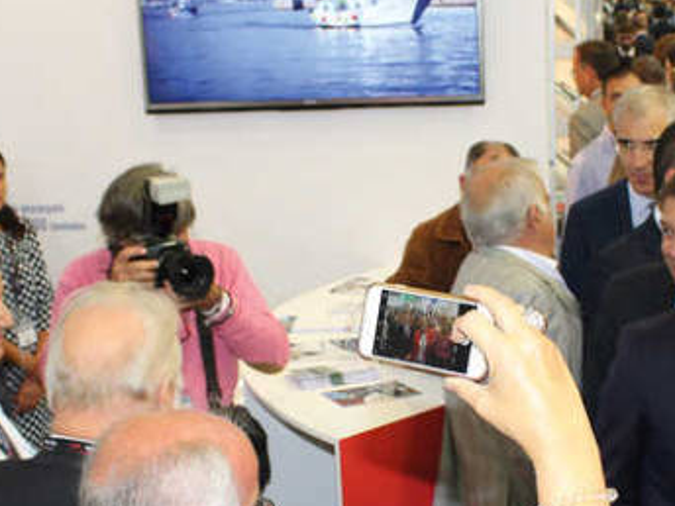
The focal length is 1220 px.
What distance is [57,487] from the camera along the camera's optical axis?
1917 mm

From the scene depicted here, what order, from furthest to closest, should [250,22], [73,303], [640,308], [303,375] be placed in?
1. [250,22]
2. [303,375]
3. [640,308]
4. [73,303]

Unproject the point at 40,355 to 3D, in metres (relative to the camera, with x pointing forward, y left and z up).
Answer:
(3.79, 0.90, -0.32)

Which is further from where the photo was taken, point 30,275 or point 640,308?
point 30,275

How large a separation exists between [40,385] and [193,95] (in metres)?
2.42

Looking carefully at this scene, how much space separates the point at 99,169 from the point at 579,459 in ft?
17.0

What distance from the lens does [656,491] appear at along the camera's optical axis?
248cm

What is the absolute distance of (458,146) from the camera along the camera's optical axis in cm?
557

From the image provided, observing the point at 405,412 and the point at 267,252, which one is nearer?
the point at 405,412

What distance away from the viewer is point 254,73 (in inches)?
225

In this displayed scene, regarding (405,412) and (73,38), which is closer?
(405,412)

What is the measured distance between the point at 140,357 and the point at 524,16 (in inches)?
145

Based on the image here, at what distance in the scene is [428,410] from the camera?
345 cm

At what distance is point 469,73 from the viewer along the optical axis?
5.45 m

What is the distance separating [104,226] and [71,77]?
2743mm

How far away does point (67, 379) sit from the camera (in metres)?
2.12

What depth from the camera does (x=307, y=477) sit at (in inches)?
192

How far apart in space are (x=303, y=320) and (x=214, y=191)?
1132 mm

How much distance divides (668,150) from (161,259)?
1.49 metres

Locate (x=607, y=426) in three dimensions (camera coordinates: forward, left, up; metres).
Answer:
(2.48, -0.56, -0.36)

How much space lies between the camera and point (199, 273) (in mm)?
3083

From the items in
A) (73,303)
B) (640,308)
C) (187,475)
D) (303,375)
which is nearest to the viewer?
(187,475)

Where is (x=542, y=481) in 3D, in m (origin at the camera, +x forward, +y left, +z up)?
(1.08, -0.18, -0.21)
